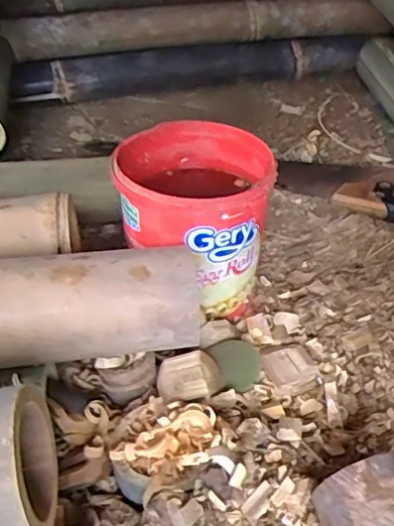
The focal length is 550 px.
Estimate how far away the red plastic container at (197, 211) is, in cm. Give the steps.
Opposite edges: (208, 121), (210, 315)
Real size ≈ 18.9 cm
Apparent size = sqrt((210 - 208)^2 + (315 - 121)^2) = 194 px
Distance = focal length * real size / apparent size = 550 * 18.9 / 194 = 53.6 cm
